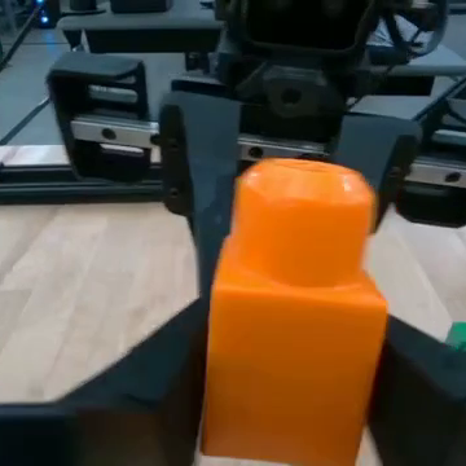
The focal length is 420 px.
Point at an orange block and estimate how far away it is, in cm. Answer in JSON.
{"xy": [298, 303], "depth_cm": 7.3}
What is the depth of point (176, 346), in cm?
7.7
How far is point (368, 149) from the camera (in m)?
0.148
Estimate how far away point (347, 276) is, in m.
0.076
